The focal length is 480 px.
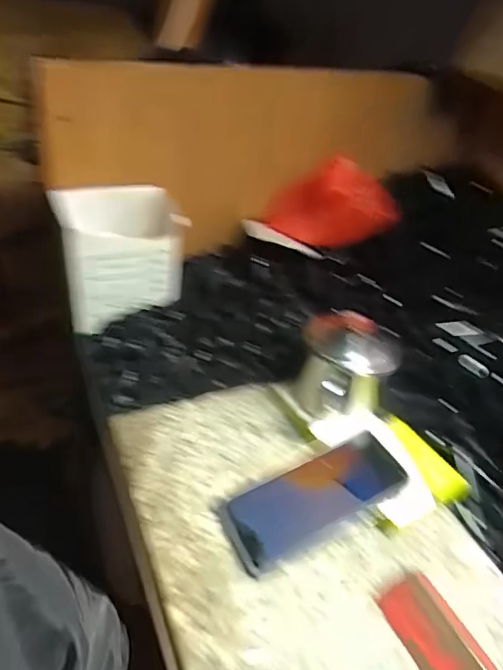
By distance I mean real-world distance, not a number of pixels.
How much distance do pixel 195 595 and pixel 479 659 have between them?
0.645 ft

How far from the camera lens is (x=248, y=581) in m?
0.362

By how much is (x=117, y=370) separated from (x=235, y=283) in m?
0.190

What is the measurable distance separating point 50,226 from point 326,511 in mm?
733

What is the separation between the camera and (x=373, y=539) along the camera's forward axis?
15.93 inches

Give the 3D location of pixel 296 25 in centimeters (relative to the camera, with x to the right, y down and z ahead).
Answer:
(6.4, -44.1, 69.1)

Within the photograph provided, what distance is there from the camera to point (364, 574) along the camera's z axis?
381mm

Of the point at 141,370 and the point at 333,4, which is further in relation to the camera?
the point at 333,4

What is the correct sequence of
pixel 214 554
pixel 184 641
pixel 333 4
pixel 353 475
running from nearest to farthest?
pixel 184 641 < pixel 214 554 < pixel 353 475 < pixel 333 4

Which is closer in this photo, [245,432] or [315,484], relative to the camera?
[315,484]

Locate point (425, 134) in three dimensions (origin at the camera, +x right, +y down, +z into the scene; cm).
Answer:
(25.8, -29.8, 72.0)

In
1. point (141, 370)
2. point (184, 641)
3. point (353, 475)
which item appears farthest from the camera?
point (141, 370)

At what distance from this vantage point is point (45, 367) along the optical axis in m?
1.118

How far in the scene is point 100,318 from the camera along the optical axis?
0.574m

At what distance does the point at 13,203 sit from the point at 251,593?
0.784 meters

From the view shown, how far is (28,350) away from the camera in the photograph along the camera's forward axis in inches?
42.74

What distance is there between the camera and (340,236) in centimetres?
63.5

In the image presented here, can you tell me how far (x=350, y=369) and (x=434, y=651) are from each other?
8.43 inches

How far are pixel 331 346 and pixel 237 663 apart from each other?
0.852 feet

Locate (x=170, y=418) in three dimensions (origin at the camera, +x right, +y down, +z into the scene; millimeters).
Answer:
(-81, 84, 488)

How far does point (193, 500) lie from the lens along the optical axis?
0.413 m

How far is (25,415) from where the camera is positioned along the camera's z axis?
1164mm

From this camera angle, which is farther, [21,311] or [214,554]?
[21,311]
